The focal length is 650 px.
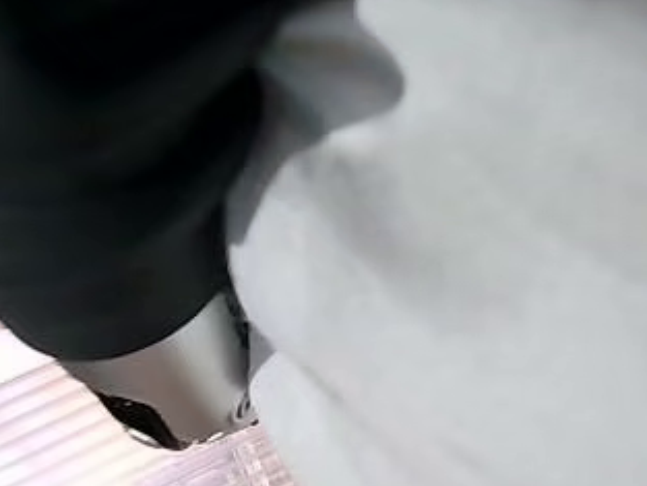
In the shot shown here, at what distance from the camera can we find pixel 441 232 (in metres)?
0.071

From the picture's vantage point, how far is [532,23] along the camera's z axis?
0.216 ft

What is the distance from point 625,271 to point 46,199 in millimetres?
57

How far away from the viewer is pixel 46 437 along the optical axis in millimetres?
1385

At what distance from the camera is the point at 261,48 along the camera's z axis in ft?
0.244

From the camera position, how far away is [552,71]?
0.066 meters

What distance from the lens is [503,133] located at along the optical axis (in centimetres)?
6.9

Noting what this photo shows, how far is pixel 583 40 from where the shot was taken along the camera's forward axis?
0.064 meters

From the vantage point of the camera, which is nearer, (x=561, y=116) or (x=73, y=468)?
(x=561, y=116)

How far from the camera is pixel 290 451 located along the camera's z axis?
98 millimetres

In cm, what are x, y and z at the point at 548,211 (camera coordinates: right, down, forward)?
(2.3, -0.3, 6.7)

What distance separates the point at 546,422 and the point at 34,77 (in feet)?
0.191

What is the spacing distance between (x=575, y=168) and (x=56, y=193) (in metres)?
0.051

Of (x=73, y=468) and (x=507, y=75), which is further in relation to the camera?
(x=73, y=468)

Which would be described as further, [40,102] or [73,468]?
[73,468]

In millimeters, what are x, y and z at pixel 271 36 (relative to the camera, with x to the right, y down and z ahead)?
(-5, -22, 74)

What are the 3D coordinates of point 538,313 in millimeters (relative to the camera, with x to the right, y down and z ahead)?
(22, 7, 67)

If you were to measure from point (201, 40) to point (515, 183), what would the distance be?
0.034 metres

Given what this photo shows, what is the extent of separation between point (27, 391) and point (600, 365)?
1.547 meters

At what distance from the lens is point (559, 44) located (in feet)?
0.214

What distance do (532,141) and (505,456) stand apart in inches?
1.33
